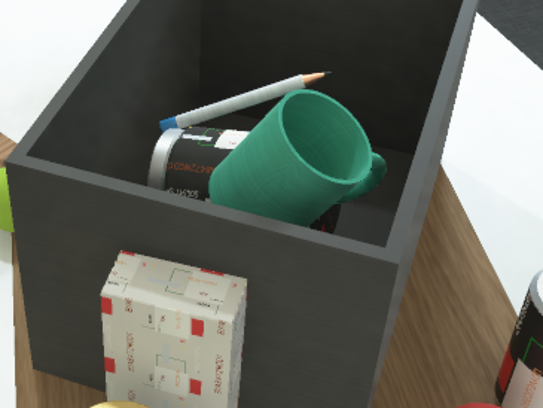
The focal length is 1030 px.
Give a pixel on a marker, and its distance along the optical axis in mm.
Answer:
(241, 102), 831 mm

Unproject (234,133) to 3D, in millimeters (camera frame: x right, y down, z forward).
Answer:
(-29, -56, 809)

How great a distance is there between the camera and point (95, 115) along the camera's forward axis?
30.66 inches

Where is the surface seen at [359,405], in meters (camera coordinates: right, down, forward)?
(0.059, 0.137, 0.715)

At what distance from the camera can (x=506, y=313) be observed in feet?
2.937

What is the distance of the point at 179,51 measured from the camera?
955 mm

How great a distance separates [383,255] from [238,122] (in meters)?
0.457

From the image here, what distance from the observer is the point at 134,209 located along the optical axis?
2.145 ft

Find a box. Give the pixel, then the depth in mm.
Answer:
[177, 350], 665 mm

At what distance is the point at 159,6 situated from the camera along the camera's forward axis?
0.866m

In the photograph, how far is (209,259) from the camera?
664 millimetres

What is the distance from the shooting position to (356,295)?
2.120 ft

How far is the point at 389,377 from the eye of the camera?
835 mm
